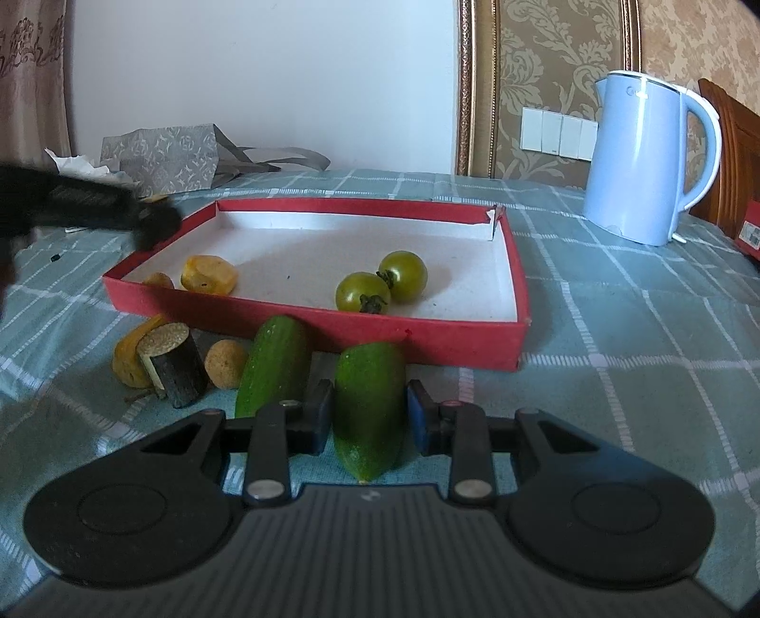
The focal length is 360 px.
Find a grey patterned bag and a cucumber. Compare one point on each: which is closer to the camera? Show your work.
Grey patterned bag: pixel (172, 159), depth ~ 52.3 cm
Cucumber: pixel (275, 374), depth ~ 15.4 cm
Depths: 15.4 < 52.3
Closer: cucumber
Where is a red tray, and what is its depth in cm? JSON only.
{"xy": [291, 249], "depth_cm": 32.5}
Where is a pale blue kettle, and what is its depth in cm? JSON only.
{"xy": [637, 198], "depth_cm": 35.3}
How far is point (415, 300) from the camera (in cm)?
25.0
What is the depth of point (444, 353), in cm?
18.6
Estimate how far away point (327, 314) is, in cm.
18.5
